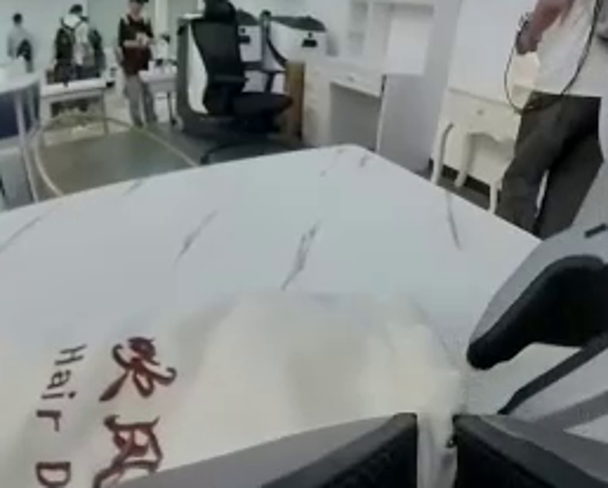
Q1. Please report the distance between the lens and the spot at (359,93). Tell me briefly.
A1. 2.75 m or so.

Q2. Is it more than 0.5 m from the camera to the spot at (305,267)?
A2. no

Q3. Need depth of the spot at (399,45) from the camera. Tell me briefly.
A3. Roughly 2.60 m.

